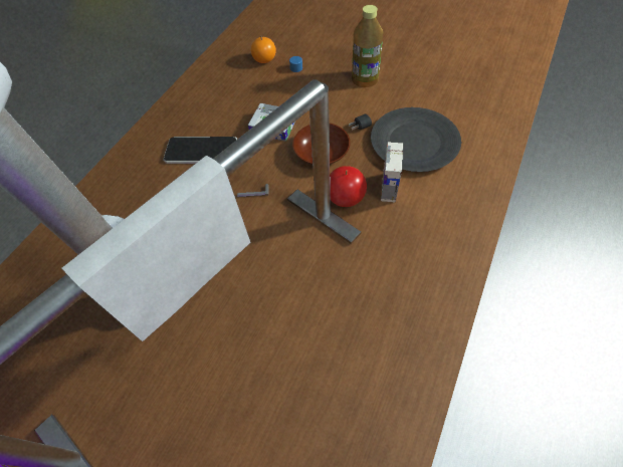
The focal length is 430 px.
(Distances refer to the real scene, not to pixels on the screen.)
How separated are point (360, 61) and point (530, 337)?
3.372 feet

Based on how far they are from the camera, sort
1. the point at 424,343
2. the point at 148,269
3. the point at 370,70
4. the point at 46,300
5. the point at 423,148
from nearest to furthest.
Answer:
the point at 46,300 < the point at 148,269 < the point at 424,343 < the point at 423,148 < the point at 370,70

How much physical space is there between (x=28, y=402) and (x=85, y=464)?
0.151 m

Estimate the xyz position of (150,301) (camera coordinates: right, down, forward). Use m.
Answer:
(-0.193, 0.082, 0.512)

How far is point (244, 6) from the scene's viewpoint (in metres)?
2.514

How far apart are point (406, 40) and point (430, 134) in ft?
1.127

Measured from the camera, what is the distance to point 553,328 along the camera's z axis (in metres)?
1.400

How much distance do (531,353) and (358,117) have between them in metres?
0.966

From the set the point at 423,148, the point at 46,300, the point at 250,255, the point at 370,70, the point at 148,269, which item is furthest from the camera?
the point at 370,70

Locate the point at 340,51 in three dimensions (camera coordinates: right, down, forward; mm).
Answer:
(74, -469, 1104)

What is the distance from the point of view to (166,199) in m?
0.463

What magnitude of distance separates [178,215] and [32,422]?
0.452 meters

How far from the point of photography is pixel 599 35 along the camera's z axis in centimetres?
221.0

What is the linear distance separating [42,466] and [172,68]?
2.085 metres

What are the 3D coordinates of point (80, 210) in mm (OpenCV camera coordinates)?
(-286, -29, 528)

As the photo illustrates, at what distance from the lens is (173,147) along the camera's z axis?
93.6 cm

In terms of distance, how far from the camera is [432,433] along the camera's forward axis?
61.6 centimetres

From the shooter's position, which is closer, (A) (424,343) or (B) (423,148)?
(A) (424,343)

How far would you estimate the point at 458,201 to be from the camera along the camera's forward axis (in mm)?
833

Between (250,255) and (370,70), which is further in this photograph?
(370,70)

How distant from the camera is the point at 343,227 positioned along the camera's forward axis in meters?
0.799

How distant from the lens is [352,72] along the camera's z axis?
102.2 cm
